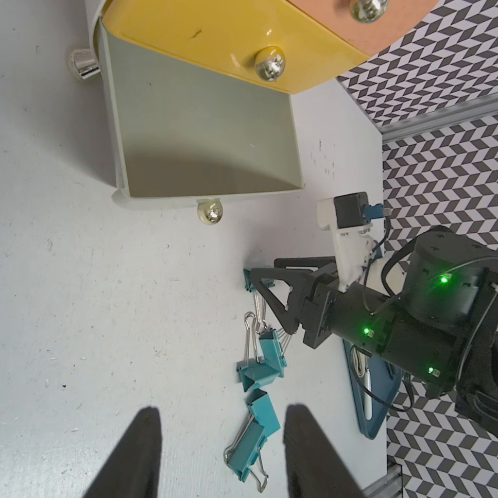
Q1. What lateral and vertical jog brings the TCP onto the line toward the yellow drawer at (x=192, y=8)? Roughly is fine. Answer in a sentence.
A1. To aim the arm at the yellow drawer, jog it 1 cm left and 10 cm up.

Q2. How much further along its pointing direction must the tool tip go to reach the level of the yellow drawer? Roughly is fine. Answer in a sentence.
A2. Along the gripper's pointing direction, the yellow drawer lies ahead of the fingertips by 17 cm.

